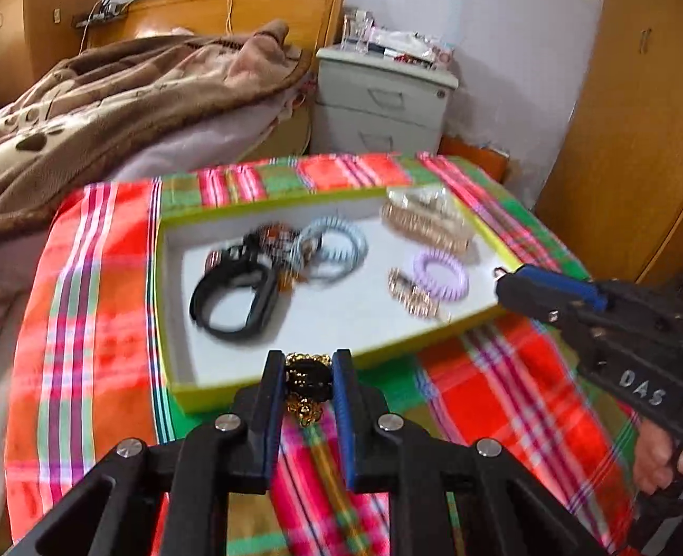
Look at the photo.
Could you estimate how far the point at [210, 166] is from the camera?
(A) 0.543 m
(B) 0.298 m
A
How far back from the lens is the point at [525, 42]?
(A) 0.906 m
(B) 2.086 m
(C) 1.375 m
A
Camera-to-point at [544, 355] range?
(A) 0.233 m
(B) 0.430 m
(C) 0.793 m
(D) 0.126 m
A
